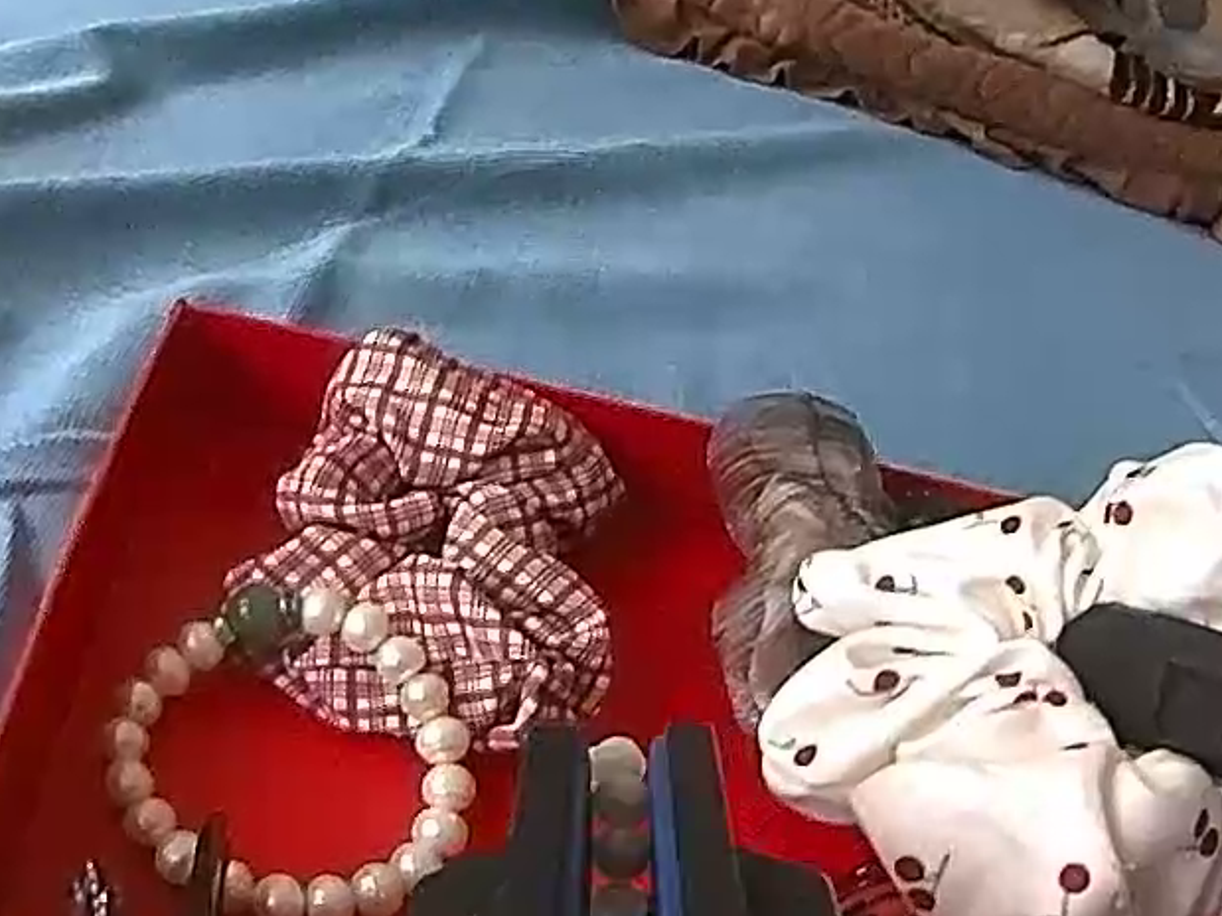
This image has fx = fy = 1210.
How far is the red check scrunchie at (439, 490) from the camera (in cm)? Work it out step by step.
Real size ≈ 6.8 cm
Edges: (301, 458), (607, 617)
Size in the image = sqrt((607 - 301)^2 + (617 - 458)^2) = 345 px
Distance = focal length * real size / size in the image = 1210 * 6.8 / 345 = 23.8 cm
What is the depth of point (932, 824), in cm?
14.3
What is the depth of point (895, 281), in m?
0.427
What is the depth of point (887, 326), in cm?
40.3
